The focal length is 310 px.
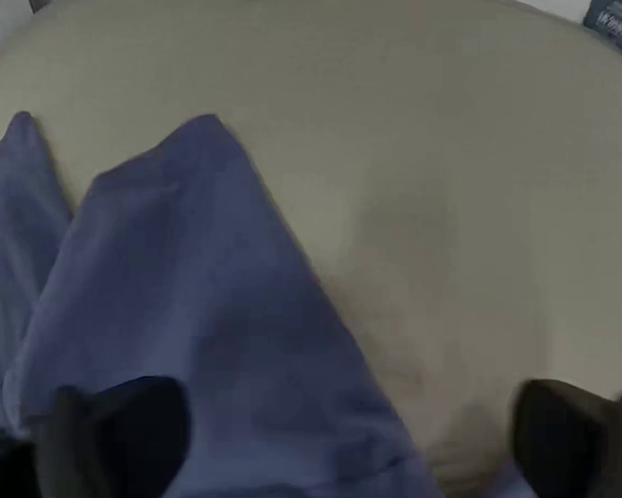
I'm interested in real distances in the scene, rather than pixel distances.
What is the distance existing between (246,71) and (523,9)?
1.543 feet

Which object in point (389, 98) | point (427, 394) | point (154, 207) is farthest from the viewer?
point (389, 98)

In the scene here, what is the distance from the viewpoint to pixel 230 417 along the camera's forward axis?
12.3 cm

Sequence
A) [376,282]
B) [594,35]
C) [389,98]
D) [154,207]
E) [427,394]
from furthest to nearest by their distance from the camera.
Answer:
[594,35] > [389,98] > [154,207] > [376,282] > [427,394]

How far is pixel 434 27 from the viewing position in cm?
26.4

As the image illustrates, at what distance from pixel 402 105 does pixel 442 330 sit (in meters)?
0.157

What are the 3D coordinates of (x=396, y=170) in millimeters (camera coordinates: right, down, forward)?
(49, -46, 172)

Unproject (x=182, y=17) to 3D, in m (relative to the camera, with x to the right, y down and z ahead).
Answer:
(-0.190, -0.311, 0.331)

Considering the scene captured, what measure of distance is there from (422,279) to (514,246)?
0.190 feet

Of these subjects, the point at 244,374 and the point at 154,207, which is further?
the point at 154,207

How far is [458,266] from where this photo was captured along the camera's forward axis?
0.466ft

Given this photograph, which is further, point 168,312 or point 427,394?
point 168,312

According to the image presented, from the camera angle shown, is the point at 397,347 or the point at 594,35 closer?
the point at 397,347

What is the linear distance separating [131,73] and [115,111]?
71mm

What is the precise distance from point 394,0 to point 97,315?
0.452m

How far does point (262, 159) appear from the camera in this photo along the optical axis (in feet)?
0.602

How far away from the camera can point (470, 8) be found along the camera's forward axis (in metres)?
0.303

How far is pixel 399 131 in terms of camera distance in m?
0.186

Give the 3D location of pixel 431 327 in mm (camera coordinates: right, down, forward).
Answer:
(54, 36, 131)

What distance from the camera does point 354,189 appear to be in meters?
0.168

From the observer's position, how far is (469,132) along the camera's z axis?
0.183m

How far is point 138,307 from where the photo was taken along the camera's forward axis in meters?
0.150

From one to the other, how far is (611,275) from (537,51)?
0.283m
